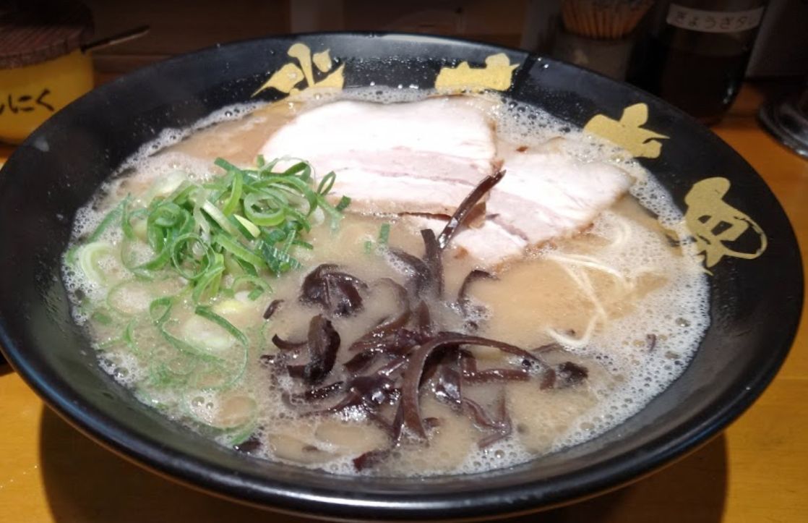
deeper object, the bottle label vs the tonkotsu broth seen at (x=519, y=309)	the bottle label
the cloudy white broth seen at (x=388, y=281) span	0.18 m
